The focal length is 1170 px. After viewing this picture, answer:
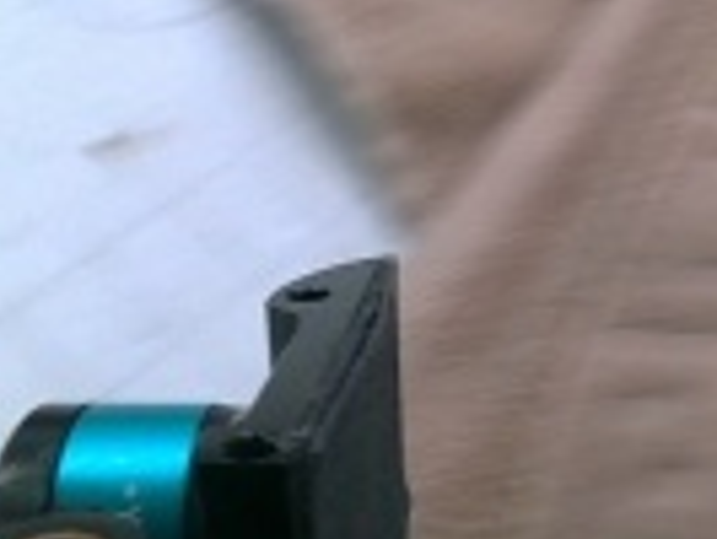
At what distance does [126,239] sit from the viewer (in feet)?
0.74

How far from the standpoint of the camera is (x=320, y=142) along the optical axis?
0.805ft

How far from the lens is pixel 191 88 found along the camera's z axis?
0.815 ft

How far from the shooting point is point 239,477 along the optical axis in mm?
76

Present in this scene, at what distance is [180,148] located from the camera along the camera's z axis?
239 millimetres

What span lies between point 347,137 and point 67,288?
0.214ft

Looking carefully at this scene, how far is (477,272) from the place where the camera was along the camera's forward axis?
213mm

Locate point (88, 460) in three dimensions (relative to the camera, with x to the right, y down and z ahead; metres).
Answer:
(-0.018, 0.013, 0.084)

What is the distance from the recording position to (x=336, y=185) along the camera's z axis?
0.24 m

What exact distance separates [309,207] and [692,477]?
93 mm

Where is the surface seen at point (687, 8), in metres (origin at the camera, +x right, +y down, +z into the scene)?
(0.070, -0.056, 0.242)

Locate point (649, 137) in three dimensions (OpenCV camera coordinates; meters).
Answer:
(0.057, -0.026, 0.223)

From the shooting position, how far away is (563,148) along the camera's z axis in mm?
226

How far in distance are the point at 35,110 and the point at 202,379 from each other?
6.8 centimetres

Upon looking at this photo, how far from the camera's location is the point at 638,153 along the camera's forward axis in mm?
221
